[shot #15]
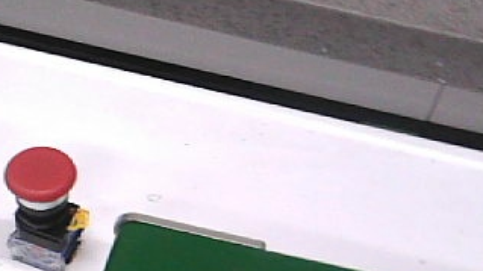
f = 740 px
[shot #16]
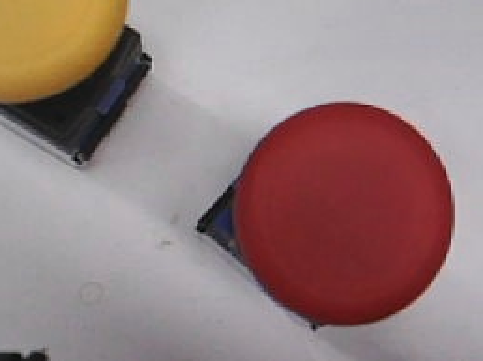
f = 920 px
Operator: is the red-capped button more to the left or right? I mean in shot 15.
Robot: left
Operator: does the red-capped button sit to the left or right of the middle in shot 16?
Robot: right
